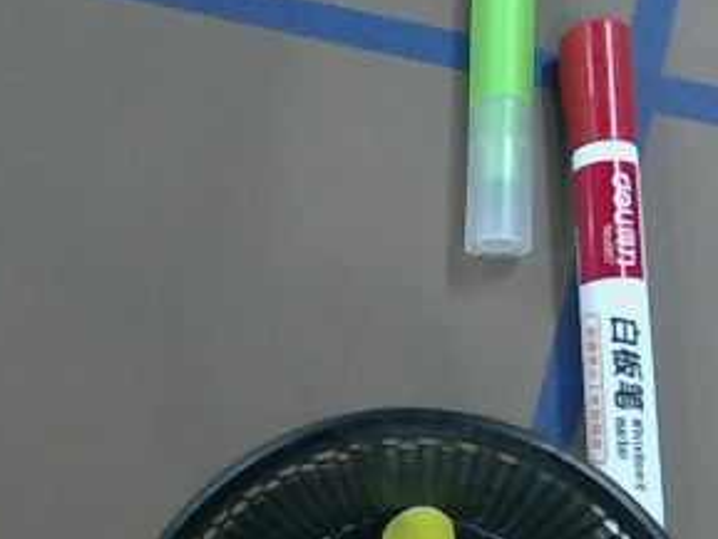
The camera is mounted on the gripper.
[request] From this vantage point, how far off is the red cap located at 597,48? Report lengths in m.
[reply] approx. 0.271 meters
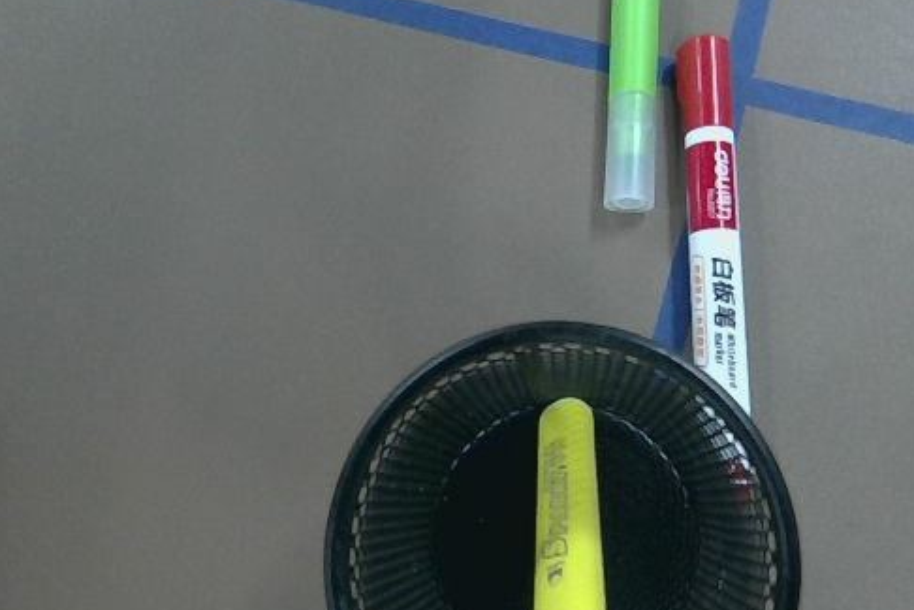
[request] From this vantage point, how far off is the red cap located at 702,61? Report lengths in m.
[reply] approx. 0.275 meters
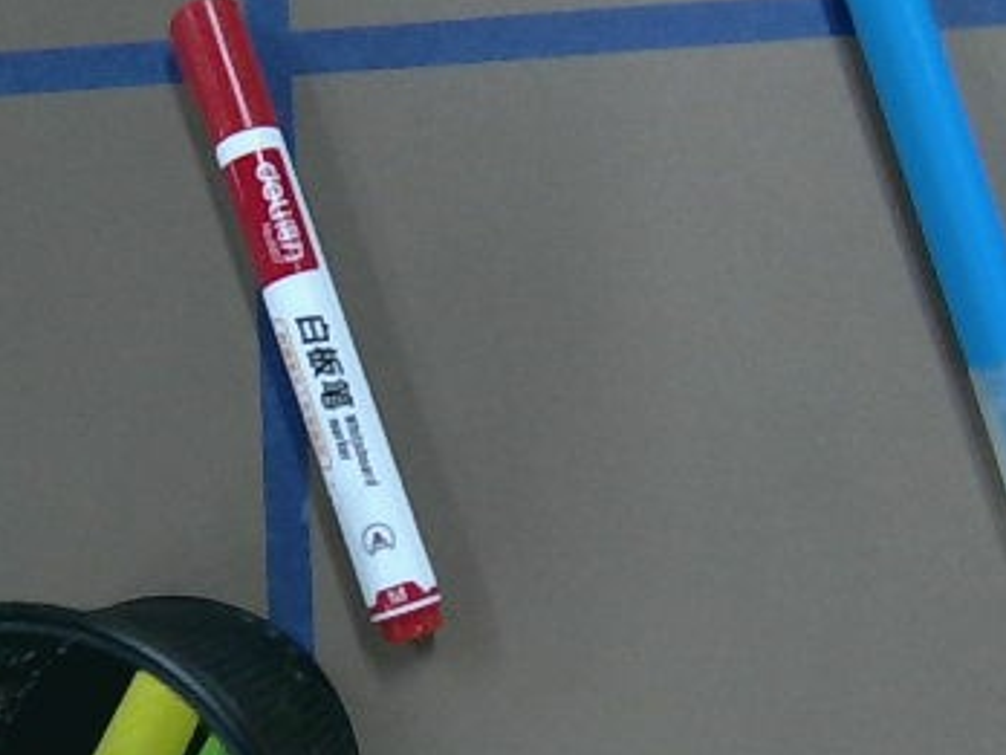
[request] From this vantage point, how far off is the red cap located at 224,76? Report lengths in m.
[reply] approx. 0.276 meters
